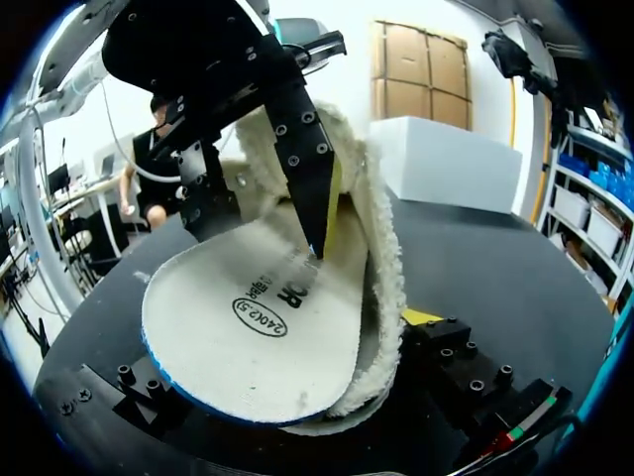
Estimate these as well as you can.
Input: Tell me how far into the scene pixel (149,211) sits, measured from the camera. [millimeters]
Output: 977 mm
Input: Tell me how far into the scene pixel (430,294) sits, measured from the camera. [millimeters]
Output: 139 mm
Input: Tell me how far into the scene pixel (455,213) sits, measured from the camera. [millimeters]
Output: 291 mm
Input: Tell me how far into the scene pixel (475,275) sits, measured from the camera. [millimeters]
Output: 153 mm
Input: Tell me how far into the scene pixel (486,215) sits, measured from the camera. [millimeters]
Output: 295 mm
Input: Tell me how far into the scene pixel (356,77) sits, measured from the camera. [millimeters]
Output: 1158 mm
